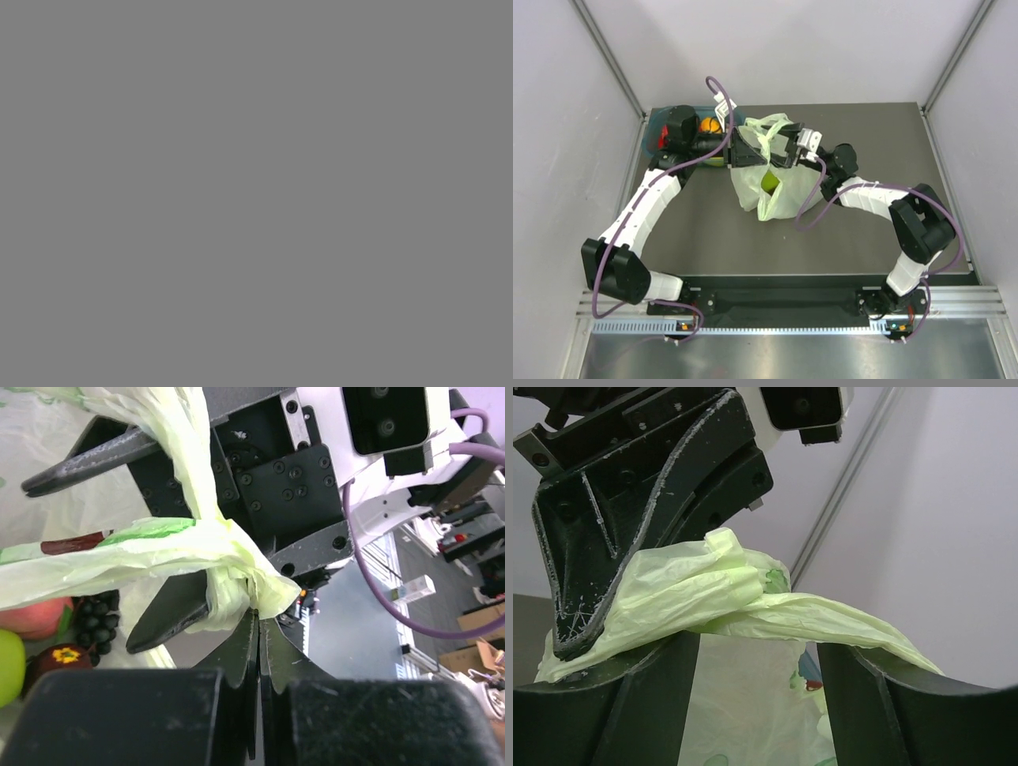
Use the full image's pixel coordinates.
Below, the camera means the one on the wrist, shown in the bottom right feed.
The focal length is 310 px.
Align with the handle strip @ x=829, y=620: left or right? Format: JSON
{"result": "right"}
